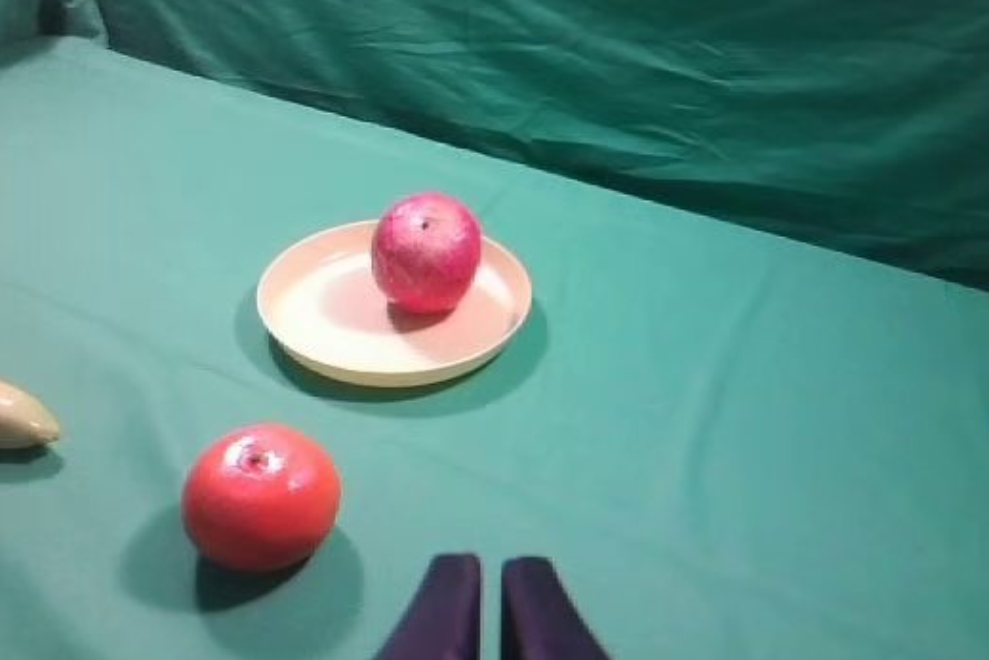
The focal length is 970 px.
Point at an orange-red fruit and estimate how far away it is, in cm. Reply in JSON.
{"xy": [260, 498], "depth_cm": 45.1}
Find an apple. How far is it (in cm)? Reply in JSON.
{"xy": [425, 254], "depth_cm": 61.4}
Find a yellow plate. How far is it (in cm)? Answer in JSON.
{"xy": [311, 304], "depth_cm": 66.3}
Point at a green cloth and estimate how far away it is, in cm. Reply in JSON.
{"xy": [791, 453], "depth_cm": 57.7}
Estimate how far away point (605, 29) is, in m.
0.787
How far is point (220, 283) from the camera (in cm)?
68.2
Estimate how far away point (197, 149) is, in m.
0.843
